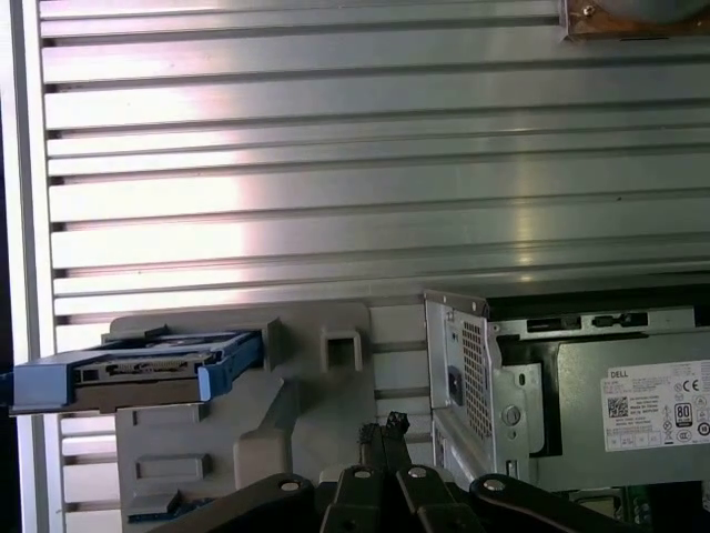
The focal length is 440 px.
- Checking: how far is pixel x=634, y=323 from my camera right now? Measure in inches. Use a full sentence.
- The distance from the camera to pixel x=634, y=323 comes out to 8.3 in.
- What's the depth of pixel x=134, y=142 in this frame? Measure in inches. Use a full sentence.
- Seen from the camera, pixel x=134, y=142 lies at a depth of 14.7 in.
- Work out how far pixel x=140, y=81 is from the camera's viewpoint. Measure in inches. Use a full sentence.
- The camera depth at pixel x=140, y=81 is 14.7 in.
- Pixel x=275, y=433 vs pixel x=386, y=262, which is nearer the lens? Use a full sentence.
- Of pixel x=275, y=433 and pixel x=386, y=262, the camera is closer to pixel x=275, y=433.
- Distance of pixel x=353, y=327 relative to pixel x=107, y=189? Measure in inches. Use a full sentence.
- The Euclidean distance from pixel x=107, y=189 to pixel x=353, y=327 measures 9.5 in.
